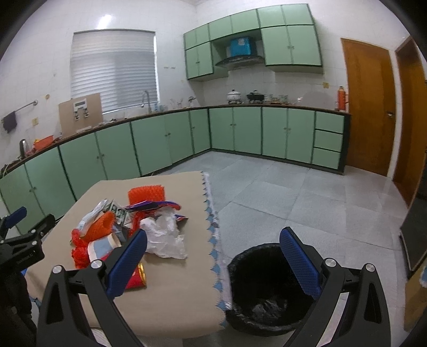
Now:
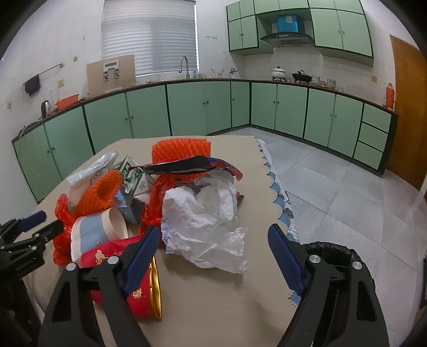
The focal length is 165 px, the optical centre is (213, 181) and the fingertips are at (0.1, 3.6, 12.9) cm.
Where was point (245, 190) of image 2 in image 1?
[188, 214]
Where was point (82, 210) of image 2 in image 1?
[92, 237]
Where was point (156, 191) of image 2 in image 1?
[135, 221]
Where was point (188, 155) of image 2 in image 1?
[151, 196]
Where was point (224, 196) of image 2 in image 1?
[169, 220]
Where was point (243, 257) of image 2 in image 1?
[184, 249]
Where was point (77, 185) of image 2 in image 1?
[87, 222]
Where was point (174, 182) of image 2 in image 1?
[144, 215]
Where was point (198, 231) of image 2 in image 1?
[158, 238]
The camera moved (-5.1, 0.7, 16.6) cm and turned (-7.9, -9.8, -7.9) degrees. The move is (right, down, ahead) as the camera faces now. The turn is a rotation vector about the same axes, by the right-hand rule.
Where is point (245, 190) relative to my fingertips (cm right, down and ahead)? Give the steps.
In image 1: (188, 214)
Lens distortion: too large to triangulate
Depth ≈ 26.7 cm
Right of the camera = (x − centre x) × depth ÷ focal length = (245 − 213) × 26.7 ÷ 165 = 5.2 cm
Down from the camera = (y − centre y) × depth ÷ focal length = (190 − 181) × 26.7 ÷ 165 = 1.5 cm
From the fingertips = (right, down, depth) − fingertips = (5.2, 1.5, 26.7) − (0.1, 3.6, 12.9) = (5.1, -2.1, 13.8) cm
If I closed now, would that point be between the fingertips? no
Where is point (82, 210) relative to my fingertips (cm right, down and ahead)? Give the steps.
In image 1: (92, 237)
Lens distortion: too large to triangulate
Depth ≈ 18.5 cm
Right of the camera ≈ -19.7 cm
Down from the camera ≈ 4.3 cm
From the fingertips = (right, down, depth) − fingertips = (-19.7, 4.3, 18.5) − (0.1, 3.6, 12.9) = (-19.8, 0.7, 5.6) cm
If I closed now, would that point be between the fingertips? no
